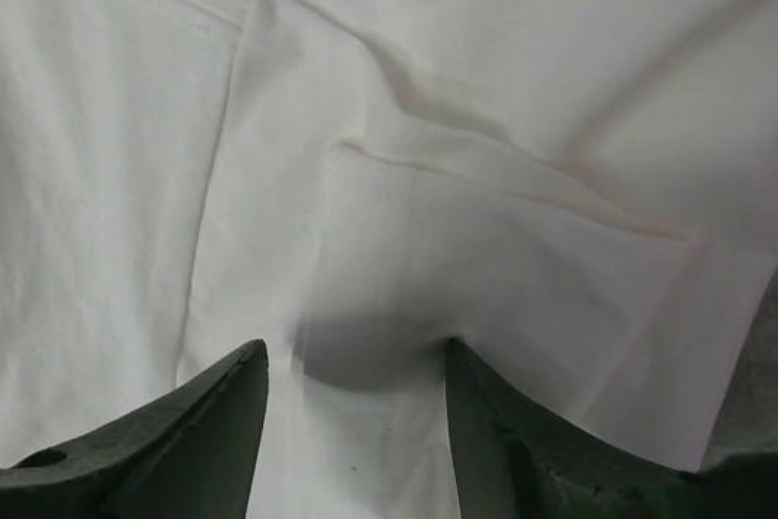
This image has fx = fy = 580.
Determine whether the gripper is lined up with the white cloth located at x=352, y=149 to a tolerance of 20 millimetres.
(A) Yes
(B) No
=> (B)
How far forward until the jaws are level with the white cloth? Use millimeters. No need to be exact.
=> 32 millimetres
